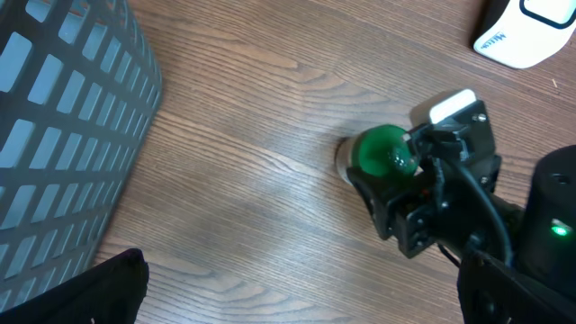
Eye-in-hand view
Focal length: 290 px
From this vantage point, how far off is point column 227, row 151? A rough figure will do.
37 cm

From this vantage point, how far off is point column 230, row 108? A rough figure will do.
37 cm

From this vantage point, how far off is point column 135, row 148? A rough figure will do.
31 cm

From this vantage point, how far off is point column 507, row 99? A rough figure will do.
41 cm

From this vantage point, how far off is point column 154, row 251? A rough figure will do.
35 cm

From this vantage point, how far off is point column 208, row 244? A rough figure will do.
36 cm

